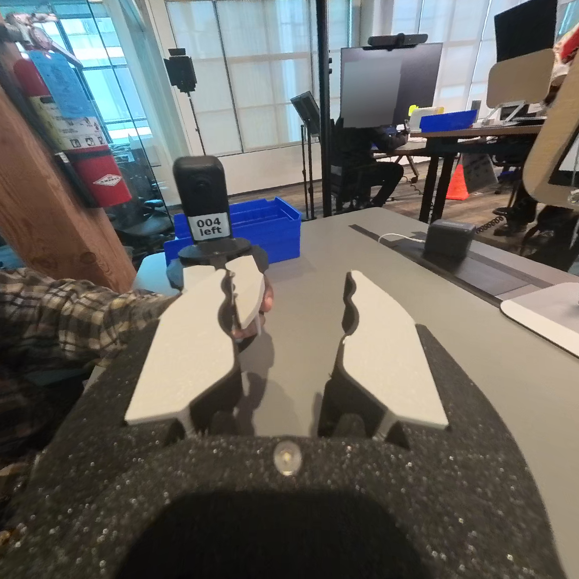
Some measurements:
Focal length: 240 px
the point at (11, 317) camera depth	0.32 meters
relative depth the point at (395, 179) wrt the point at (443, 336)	2.09 meters
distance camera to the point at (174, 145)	3.94 meters
